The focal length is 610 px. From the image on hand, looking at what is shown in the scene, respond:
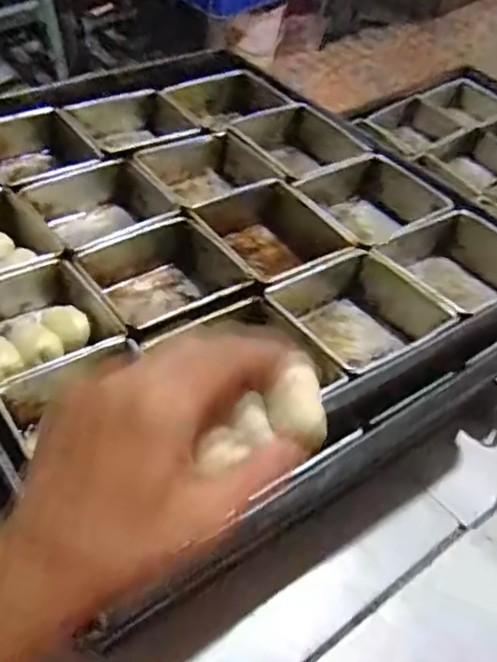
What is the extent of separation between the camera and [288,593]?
20.63 inches

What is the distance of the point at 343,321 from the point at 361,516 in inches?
7.84

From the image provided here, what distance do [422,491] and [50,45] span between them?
2.453m

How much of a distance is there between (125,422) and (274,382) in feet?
0.240

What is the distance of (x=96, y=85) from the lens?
69.0 cm

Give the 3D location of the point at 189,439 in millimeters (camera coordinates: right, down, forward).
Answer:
(-23, 42, 227)

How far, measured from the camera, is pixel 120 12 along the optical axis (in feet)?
8.613

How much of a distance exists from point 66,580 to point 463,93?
101.9 cm

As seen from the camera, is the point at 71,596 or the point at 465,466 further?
the point at 465,466

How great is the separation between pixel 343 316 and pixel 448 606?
10.60 inches

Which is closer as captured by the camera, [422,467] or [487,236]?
[487,236]

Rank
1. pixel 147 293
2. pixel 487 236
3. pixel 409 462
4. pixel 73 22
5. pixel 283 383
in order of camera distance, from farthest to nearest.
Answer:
pixel 73 22 > pixel 409 462 > pixel 487 236 > pixel 147 293 > pixel 283 383

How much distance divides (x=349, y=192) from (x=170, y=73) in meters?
0.266

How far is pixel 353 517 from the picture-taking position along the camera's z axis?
0.572 meters

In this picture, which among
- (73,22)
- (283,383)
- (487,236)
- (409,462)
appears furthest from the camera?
(73,22)

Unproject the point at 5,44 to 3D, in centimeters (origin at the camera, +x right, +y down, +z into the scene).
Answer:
(-96.5, -111.5, 245.9)

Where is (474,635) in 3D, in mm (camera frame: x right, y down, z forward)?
(190, 258, 508)

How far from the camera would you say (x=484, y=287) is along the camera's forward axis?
1.804 feet

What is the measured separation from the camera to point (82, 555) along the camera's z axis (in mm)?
205

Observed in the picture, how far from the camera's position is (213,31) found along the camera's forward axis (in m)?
2.456

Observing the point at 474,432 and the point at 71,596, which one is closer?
the point at 71,596

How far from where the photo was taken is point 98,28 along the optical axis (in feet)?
8.497

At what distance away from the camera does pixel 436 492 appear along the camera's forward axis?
60.3 cm
